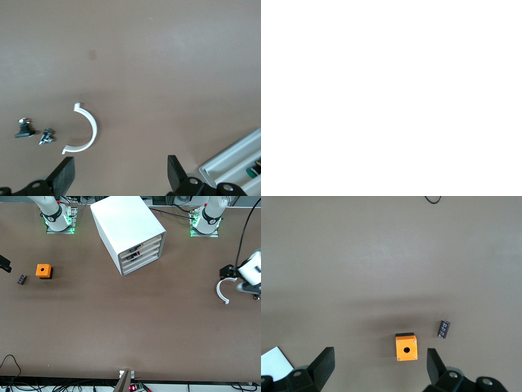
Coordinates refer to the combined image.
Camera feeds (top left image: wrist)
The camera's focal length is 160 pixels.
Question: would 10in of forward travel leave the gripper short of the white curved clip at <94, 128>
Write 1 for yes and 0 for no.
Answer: 1

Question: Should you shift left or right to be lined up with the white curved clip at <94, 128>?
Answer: Left

